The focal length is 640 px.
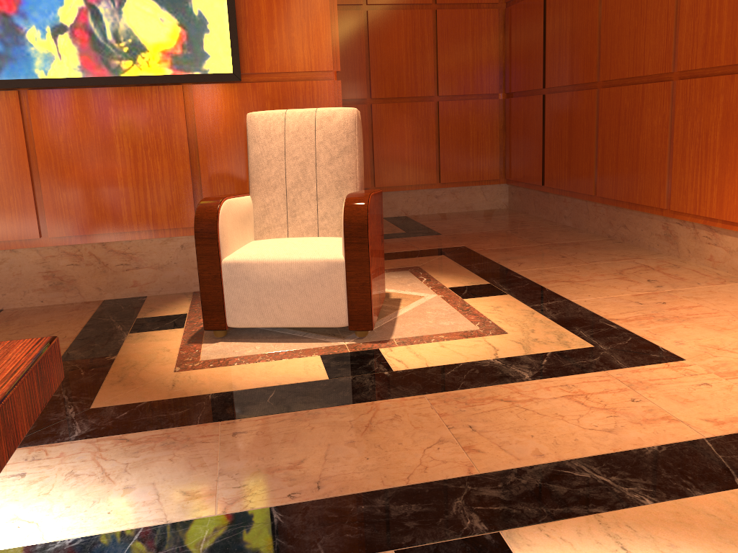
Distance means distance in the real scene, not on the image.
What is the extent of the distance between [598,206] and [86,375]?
3.64 metres

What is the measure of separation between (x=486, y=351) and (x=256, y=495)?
3.86ft

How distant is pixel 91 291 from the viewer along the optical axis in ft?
11.4

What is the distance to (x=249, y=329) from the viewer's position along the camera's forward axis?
9.41 feet

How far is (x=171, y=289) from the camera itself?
356 centimetres

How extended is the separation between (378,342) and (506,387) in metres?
0.65

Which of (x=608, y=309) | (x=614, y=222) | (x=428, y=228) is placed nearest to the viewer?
(x=608, y=309)

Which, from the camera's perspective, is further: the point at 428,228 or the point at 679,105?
the point at 428,228

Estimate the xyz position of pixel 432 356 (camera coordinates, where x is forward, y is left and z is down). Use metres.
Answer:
(2.44, -0.24, 0.40)

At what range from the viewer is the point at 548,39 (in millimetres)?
5088

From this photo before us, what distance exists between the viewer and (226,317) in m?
2.72

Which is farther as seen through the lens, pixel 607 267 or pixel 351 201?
pixel 607 267

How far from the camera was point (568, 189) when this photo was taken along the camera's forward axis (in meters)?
4.96

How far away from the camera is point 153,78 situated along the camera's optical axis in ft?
10.6

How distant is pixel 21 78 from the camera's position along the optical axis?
3.12 m

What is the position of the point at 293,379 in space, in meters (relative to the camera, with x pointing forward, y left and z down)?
(2.28, 0.27, 0.46)

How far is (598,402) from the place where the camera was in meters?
2.00

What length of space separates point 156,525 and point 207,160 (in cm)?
229

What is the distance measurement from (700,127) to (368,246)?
215cm

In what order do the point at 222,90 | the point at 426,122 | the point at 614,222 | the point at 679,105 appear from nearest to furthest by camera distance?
1. the point at 222,90
2. the point at 679,105
3. the point at 614,222
4. the point at 426,122

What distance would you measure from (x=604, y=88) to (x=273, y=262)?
2900mm

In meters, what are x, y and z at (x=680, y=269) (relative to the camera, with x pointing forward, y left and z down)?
(3.58, -1.75, 0.10)

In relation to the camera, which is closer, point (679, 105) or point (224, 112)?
point (224, 112)
